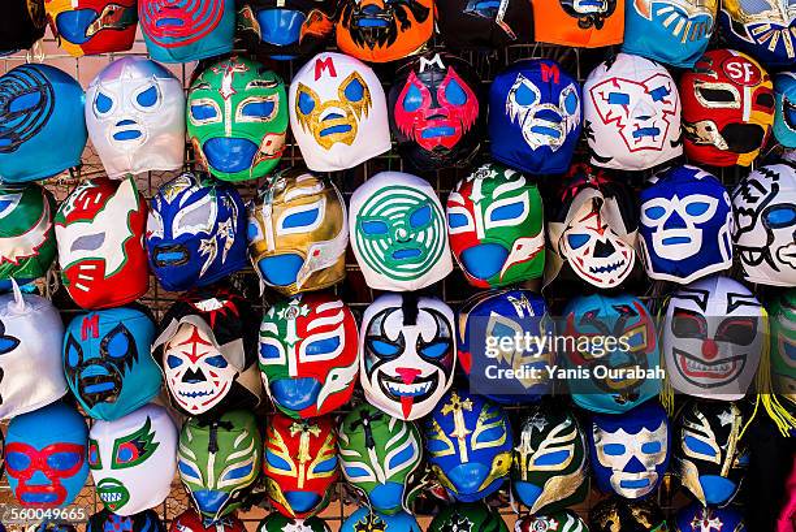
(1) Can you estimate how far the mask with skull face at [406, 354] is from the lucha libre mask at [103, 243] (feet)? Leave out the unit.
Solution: 2.1
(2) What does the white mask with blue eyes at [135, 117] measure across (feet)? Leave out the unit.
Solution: 0.6
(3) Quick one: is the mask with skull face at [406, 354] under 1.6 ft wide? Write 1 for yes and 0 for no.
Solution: 1
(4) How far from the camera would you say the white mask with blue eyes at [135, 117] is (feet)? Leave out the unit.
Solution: 8.0
